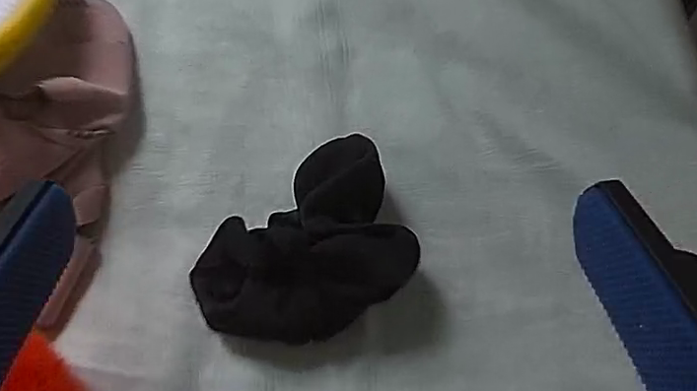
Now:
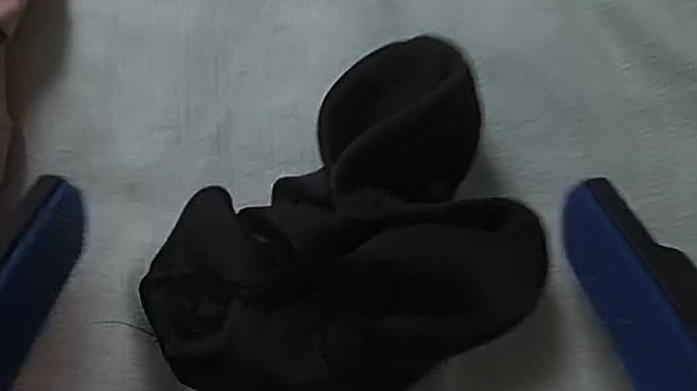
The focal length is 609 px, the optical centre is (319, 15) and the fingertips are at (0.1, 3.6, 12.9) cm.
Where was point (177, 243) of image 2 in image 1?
[214, 249]
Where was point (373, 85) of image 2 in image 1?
[324, 160]
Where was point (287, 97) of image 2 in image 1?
[279, 167]
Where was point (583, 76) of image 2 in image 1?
[457, 157]
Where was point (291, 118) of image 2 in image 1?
[281, 178]
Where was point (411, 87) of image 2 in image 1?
[344, 161]
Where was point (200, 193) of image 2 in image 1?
[227, 220]
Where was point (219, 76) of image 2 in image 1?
[237, 153]
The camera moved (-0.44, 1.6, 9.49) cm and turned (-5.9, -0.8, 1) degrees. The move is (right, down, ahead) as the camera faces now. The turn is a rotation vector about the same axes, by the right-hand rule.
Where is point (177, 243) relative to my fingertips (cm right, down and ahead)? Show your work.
Match in image 1: (214, 249)
Lens distortion: too large to triangulate
Estimated depth ≈ 11.2 cm
Right of the camera ≈ -2.8 cm
Down from the camera ≈ 4.5 cm
From the fingertips = (right, down, depth) − fingertips = (-2.8, 4.5, 11.2) − (0.1, 3.6, 12.9) = (-2.9, 0.9, -1.7) cm
Would closing now pinch that exact spot? maybe
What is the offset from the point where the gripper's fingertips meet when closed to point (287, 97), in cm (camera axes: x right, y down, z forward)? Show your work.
Match in image 1: (279, 167)
Lens distortion: small
Without the rotation = (279, 167) rotated by (5.9, 0.8, -1) degrees = (290, 102)
Parallax in y = 102 − 97 = 5 px, too small to triangulate
Estimated depth ≈ 13.6 cm
Right of the camera = (x − centre x) × depth / focal length = (287 − 319) × 13.6 / 609 = -0.7 cm
Down from the camera = (y − centre y) × depth / focal length = (97 − 15) × 13.6 / 609 = 1.8 cm
From the fingertips = (right, down, depth) − fingertips = (-0.7, 1.8, 13.6) − (0.1, 3.6, 12.9) = (-0.8, -1.8, 0.7) cm
Would closing now pinch that exact spot? maybe
